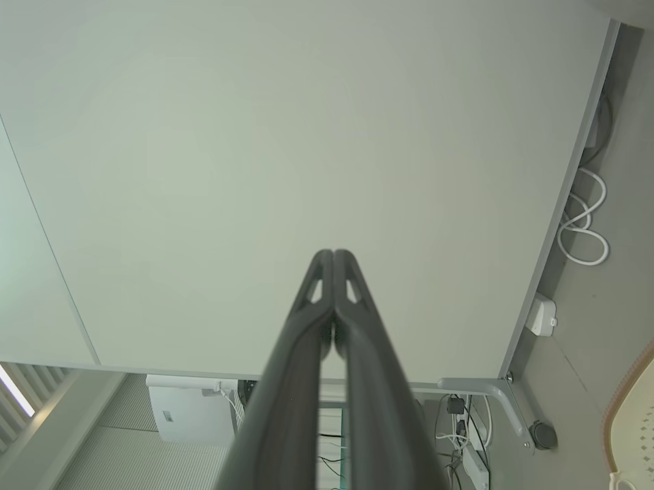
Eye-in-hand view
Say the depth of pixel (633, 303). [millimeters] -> 572
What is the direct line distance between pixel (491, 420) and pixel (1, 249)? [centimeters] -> 155.3
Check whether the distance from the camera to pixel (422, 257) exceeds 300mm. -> yes
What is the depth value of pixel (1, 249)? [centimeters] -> 81.3
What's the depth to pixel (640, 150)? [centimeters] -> 55.8
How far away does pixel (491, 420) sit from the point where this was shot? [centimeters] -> 115.0
